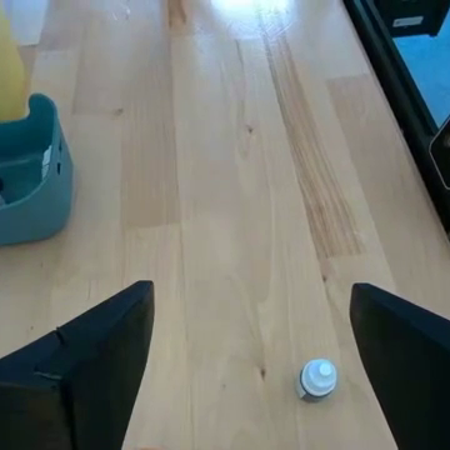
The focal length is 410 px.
Q1. Checking: how far is the cap at x=319, y=374 from my camera right now? Roughly is fine.
A1. approx. 21 cm

Q2. Quick check: the cap at x=319, y=374 wider than 3.4 cm? True or false?
A2. false

